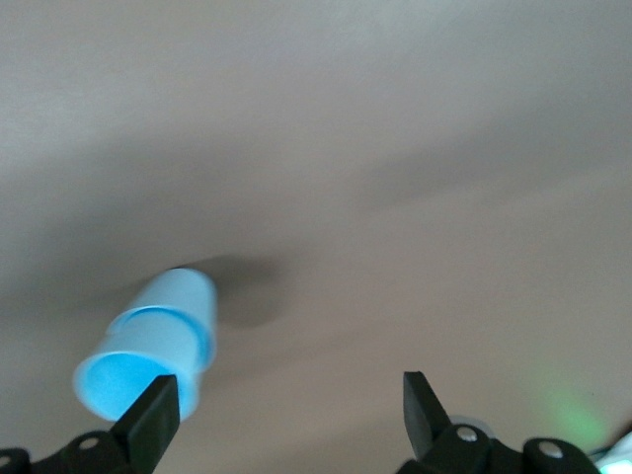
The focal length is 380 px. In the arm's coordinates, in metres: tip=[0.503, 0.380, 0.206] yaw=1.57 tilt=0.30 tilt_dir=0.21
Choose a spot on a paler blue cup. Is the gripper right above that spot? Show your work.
Paler blue cup: at (163, 335)
Where the gripper would land: (290, 219)
Error right in the image: about -0.084 m
Error up in the image: about -0.035 m
Image right, in the arm's axes = (cos(yaw), sin(yaw)) = (cos(1.57), sin(1.57)) = (0.001, 1.000)
Image up, in the arm's axes = (-sin(yaw), cos(yaw)) = (-1.000, 0.001)
Move = error right * image right + error up * image up = -0.084 * (0.001, 1.000) + (-0.035) * (-1.000, 0.001) = (0.035, -0.084) m
New position = tip + move = (0.503, 0.380) + (0.035, -0.084) = (0.538, 0.296) m
Length of the move = sqrt(0.035^2 + (-0.084)^2) = 0.091 m
Lined up (within 0.02 m)? 0.091 >= 0.02, so no
